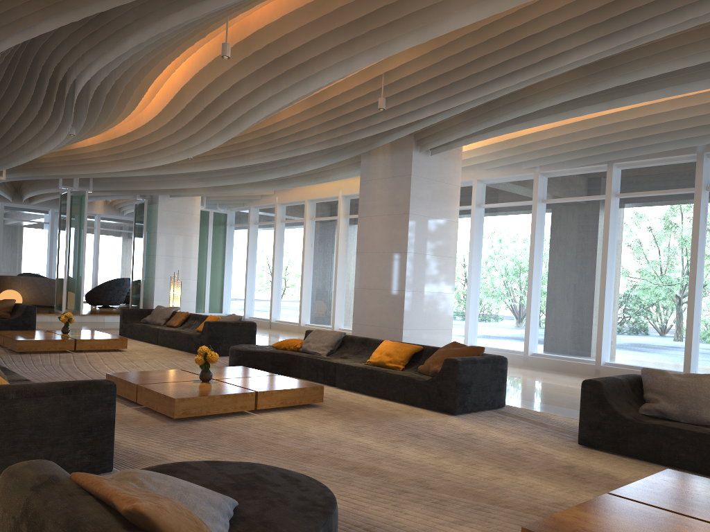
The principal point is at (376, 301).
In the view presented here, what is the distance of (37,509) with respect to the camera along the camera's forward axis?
1.75 meters

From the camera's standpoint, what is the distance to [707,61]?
6.26 meters

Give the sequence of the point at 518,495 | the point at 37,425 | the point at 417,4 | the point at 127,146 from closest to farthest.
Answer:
1. the point at 37,425
2. the point at 518,495
3. the point at 417,4
4. the point at 127,146

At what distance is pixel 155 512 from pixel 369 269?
9057 millimetres

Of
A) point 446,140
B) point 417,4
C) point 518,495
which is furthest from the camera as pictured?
point 446,140

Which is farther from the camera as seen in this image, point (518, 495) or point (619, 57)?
point (619, 57)

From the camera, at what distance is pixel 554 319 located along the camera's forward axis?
1094 centimetres

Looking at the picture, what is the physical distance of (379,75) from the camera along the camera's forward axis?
7903mm

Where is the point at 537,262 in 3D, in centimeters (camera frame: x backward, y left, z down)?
(-1109, -290, -70)

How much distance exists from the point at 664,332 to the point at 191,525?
9.27 metres

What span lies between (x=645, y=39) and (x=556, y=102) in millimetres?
1820

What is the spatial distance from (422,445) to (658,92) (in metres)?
4.77

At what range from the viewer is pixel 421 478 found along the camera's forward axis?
13.3 ft

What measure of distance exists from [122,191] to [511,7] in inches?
578

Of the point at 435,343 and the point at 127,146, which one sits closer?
the point at 435,343

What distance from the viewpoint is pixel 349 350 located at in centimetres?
832

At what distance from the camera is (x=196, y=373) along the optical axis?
664 centimetres

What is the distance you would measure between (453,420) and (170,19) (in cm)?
454

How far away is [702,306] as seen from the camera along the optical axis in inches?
360

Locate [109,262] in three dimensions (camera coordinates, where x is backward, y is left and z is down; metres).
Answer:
(-23.54, 10.22, -1.48)

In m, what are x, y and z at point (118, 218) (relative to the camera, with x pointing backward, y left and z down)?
(-23.60, 9.91, -3.19)

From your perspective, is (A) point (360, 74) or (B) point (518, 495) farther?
(A) point (360, 74)

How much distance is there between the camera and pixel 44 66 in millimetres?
9050
